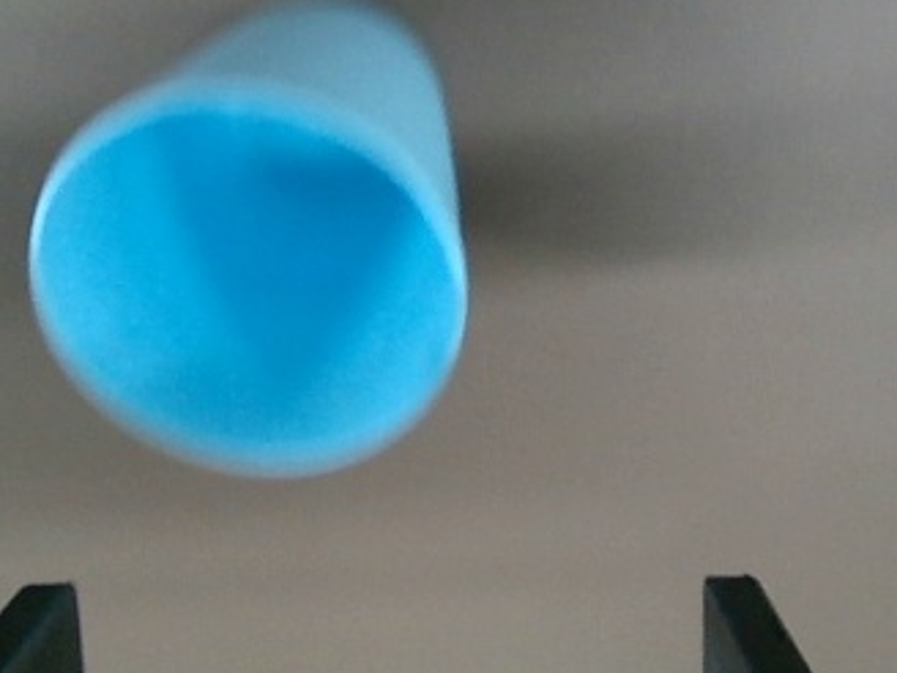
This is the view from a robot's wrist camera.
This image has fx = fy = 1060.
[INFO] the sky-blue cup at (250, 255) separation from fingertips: 102 mm
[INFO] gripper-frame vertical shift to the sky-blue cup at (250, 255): 39 mm up
